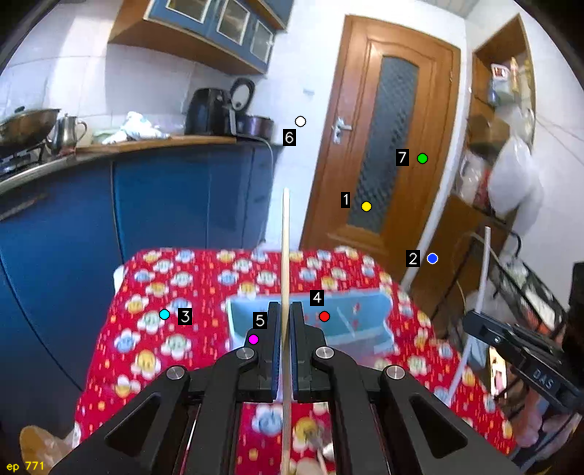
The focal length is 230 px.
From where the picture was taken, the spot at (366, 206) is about 146.8 centimetres away.
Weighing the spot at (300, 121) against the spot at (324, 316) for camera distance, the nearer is the spot at (324, 316).
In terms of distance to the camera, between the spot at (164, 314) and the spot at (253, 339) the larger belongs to the spot at (164, 314).
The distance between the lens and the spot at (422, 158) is 120.7 centimetres.
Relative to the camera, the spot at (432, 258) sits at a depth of 123.9 centimetres.
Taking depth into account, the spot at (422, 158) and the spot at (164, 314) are 157.8 centimetres apart.
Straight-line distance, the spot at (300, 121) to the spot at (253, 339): 158.5 centimetres.
